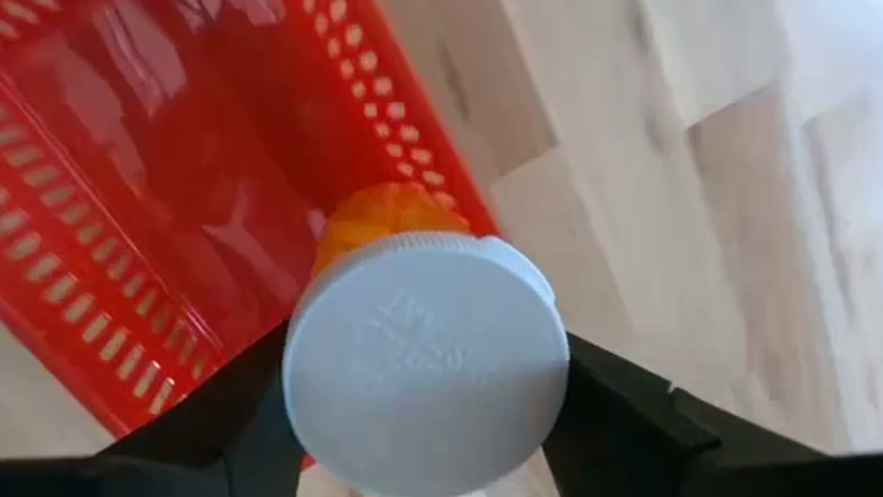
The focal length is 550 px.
When the white cap located at (428, 354) is moved over to the basket located at (117, 103), does it end up farther from the camera or closer to it?
farther
Tell me if the basket located at (117, 103) is up or down from the white cap located at (428, 354) in this photo.
up
So in this frame, is the gripper off to the left or the right of the basket located at (117, 103)?
right
